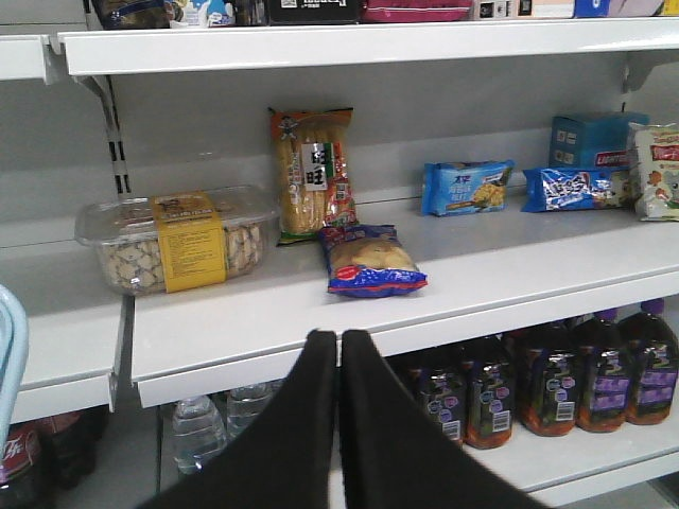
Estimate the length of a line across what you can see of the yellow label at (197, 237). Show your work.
True span ≈ 7.4 cm
Opposite edges: (159, 245), (224, 233)
Span in pixels = √((224 − 159)² + (245 − 233)²) = 66 px
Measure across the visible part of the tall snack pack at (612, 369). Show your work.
True span ≈ 7.6 cm
Opposite edges: (583, 371), (630, 369)
Span in pixels = √((630 − 583)² + (371 − 369)²) = 47 px
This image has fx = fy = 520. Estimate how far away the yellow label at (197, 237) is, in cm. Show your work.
Distance from the camera = focal length × true span / span in pixels = 520 × 7.4 / 66 = 58.3 cm
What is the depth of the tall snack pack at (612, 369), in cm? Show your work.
Distance from the camera = focal length × true span / span in pixels = 520 × 7.6 / 47 = 84.1 cm
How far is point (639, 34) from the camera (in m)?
0.526
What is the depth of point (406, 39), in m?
0.456
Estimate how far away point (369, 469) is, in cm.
6.7
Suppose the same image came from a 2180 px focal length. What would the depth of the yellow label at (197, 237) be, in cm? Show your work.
Distance from the camera = focal length × true span / span in pixels = 2180 × 7.4 / 66 = 244.4 cm
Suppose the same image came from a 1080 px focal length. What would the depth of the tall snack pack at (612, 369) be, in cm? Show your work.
Distance from the camera = focal length × true span / span in pixels = 1080 × 7.6 / 47 = 174.6 cm
